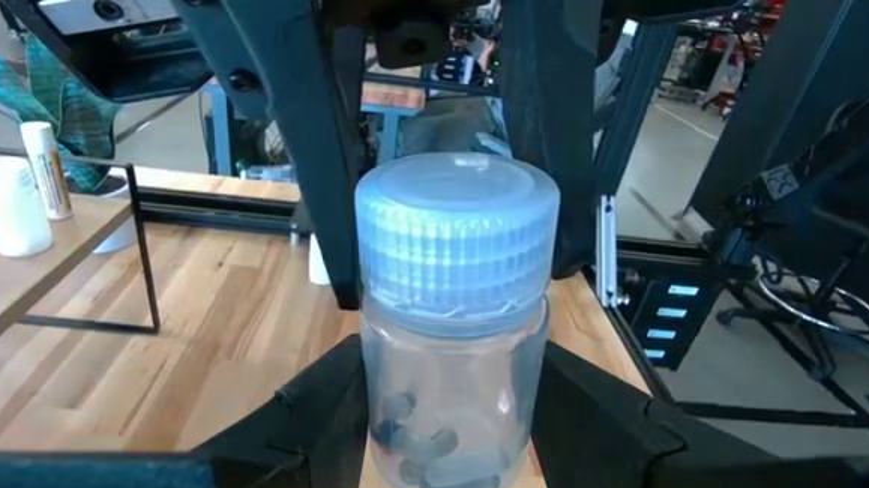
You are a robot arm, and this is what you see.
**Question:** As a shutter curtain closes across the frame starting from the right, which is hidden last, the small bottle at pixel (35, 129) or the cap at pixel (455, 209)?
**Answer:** the small bottle

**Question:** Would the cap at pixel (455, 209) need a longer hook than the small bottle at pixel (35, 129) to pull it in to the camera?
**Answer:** no

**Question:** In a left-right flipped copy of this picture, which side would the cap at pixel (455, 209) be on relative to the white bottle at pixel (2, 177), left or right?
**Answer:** left

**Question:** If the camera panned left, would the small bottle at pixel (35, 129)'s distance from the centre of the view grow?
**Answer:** no

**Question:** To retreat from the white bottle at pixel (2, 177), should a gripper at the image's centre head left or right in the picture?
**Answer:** right

